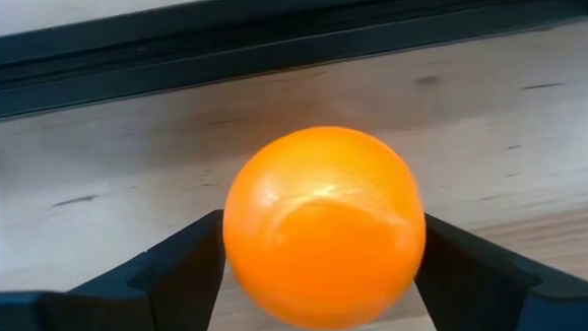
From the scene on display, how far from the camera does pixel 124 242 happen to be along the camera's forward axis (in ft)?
0.38

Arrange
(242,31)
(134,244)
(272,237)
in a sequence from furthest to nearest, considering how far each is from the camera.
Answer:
1. (134,244)
2. (242,31)
3. (272,237)

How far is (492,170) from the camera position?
11.3cm

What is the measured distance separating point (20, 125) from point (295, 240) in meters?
0.10

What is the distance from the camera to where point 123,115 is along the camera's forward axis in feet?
0.35

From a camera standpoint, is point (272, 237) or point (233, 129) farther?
point (233, 129)

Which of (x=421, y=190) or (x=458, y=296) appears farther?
(x=421, y=190)

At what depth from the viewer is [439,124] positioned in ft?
0.36

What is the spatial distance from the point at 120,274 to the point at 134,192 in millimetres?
54

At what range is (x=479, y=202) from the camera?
115 millimetres

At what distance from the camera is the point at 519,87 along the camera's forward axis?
0.11 m

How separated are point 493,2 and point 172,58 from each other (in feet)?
0.31

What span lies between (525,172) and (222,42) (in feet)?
0.35

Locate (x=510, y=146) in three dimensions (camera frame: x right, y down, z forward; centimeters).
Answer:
(7.2, -0.6, 11.1)

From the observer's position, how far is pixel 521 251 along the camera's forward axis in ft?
0.39

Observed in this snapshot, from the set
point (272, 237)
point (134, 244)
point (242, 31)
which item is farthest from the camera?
point (134, 244)

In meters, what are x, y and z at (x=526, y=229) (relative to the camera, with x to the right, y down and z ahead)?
(0.082, 0.023, 0.117)

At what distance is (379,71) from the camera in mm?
105

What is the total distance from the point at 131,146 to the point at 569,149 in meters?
0.15

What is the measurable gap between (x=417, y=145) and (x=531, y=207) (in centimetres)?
4.7

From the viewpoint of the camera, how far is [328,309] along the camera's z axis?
0.249 ft

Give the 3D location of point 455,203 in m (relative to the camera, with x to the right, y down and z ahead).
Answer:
(0.056, 0.013, 0.115)
